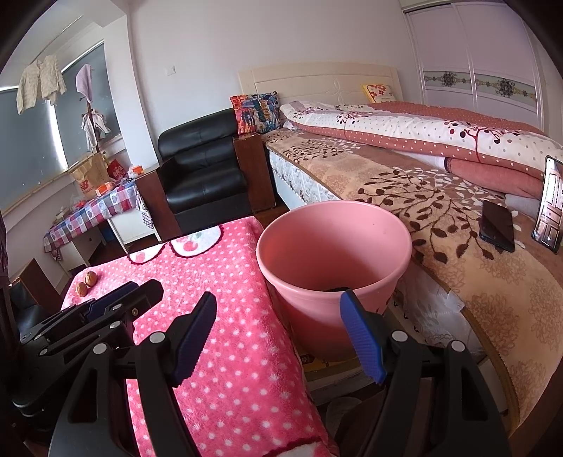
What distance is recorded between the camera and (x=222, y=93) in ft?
5.242

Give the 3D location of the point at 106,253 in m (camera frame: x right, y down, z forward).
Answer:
(-1.670, 0.145, 1.595)

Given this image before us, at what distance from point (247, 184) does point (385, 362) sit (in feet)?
4.738

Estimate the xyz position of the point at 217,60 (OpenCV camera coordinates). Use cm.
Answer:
(-56.7, -162.2, 141.9)

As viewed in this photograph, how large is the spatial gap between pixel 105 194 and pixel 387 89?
281.0cm

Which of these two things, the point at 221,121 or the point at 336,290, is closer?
the point at 336,290

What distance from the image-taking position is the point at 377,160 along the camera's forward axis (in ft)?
1.900

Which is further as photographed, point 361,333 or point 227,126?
point 227,126

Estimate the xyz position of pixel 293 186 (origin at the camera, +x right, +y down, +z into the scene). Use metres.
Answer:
(0.065, -0.251, 1.027)

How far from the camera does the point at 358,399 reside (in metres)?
0.448

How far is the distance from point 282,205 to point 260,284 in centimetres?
129.5

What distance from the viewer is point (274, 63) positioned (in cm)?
151.4

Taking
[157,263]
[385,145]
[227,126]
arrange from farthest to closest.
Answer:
1. [227,126]
2. [385,145]
3. [157,263]

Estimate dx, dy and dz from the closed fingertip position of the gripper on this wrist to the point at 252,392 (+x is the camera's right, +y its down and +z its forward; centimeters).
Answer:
(-2.7, 11.1, 4.0)

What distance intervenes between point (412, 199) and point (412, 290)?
0.178 meters

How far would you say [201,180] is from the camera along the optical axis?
1374mm

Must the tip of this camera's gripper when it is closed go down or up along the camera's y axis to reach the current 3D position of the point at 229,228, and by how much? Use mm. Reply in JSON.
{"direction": "up", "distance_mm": 58}

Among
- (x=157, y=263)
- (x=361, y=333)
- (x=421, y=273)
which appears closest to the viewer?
(x=361, y=333)

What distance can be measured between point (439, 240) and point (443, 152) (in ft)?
1.002

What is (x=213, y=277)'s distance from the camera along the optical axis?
332 mm

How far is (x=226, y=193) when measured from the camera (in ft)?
4.569

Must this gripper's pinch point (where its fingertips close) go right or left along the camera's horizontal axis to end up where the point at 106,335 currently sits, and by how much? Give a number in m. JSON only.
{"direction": "left", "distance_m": 0.081}

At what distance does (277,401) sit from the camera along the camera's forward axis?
156 millimetres

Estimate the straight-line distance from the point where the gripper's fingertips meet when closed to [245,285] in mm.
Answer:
173

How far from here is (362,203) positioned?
1.190ft

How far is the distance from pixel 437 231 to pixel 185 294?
42.0 centimetres
